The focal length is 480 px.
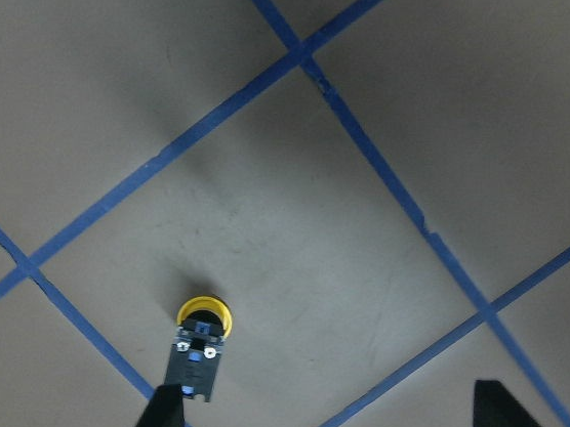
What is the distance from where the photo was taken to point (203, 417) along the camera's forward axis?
0.36m

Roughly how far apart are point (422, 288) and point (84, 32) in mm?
293

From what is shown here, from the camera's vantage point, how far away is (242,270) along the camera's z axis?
34.4 centimetres

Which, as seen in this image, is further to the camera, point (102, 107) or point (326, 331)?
point (326, 331)

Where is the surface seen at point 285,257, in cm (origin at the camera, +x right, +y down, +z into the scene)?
(0.0, 3.2, 34.4)

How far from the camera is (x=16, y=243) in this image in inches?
12.99

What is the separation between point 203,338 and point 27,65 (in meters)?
0.21

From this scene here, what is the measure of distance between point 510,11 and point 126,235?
0.30 m

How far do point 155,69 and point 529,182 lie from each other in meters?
0.27

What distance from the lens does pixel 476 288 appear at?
35.8 cm

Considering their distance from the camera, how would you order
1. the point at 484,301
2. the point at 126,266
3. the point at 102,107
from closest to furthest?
the point at 102,107 → the point at 126,266 → the point at 484,301

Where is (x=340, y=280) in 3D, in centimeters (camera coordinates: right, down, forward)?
(4.1, 4.9, 35.0)

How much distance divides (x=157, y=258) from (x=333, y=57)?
7.27 inches

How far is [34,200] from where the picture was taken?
12.80 inches

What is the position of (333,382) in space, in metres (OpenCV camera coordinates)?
(0.038, 0.131, 0.366)

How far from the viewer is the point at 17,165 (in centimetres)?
32.0

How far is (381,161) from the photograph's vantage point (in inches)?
13.19

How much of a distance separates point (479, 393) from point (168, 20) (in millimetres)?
279

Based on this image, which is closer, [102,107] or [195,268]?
[102,107]

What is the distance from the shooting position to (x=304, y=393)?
0.37 meters

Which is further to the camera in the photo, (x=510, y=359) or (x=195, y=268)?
(x=510, y=359)

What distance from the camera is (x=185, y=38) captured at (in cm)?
31.2

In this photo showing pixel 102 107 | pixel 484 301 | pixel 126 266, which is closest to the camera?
pixel 102 107
